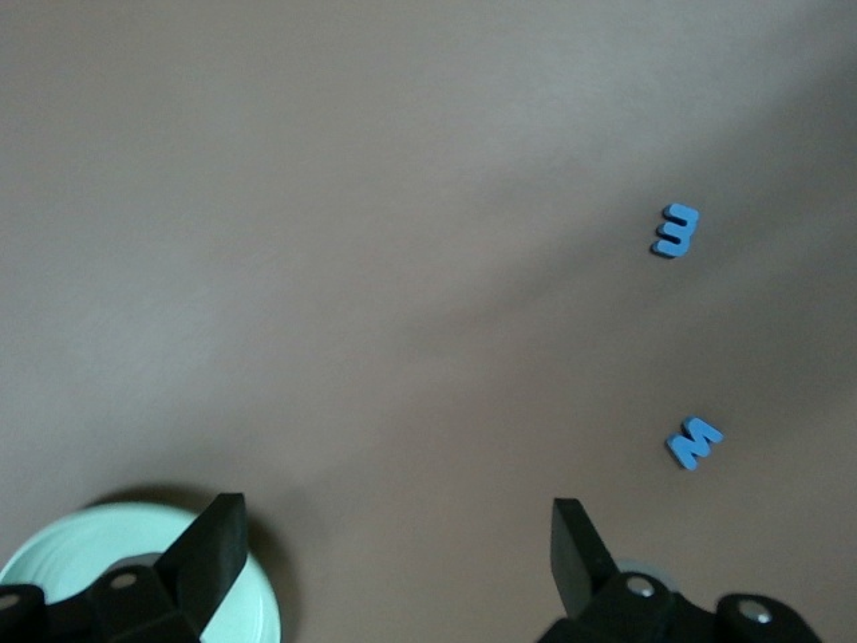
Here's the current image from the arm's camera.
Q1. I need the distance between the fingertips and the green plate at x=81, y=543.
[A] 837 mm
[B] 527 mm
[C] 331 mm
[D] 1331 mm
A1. [C]

